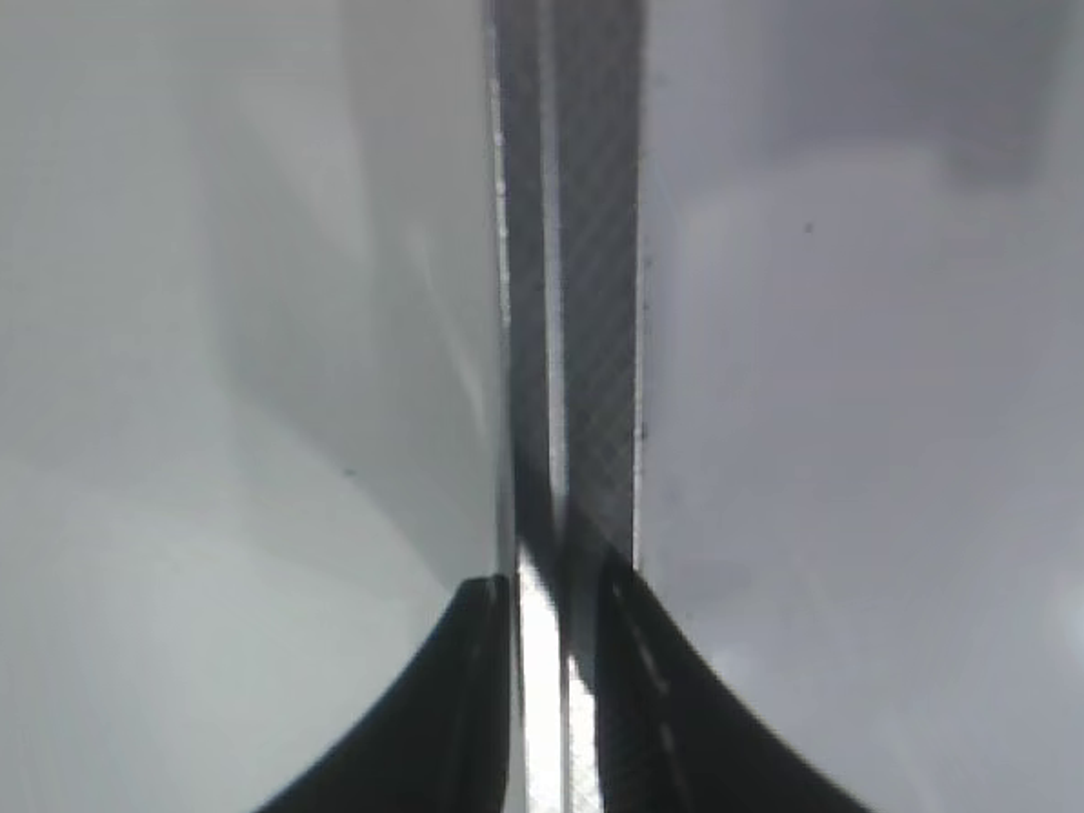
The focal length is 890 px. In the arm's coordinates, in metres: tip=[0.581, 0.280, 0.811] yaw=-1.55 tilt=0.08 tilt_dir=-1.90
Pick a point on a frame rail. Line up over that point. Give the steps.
Frame rail: pixel (566, 271)
Spot straight below the gripper: (554, 628)
Error right in the image ≈ 0.001 m
Error up in the image ≈ 0.051 m
Image right, in the arm's axes = (cos(yaw), sin(yaw)) = (cos(-1.55), sin(-1.55)) = (0.021, -1.000)
Image up, in the arm's axes = (-sin(yaw), cos(yaw)) = (1.000, 0.021)
Move = error right × image right + error up × image up = 0.001 × (0.021, -1.000) + 0.051 × (1.000, 0.021) = (0.051, 0.000) m
New position = tip + move = (0.581, 0.280) + (0.051, 0.000) = (0.632, 0.280) m
Length of the move = √(0.051² + 0.000²) = 0.051 m
Lined up before the move (within 0.02 m)? 0.051 ≥ 0.02, so no
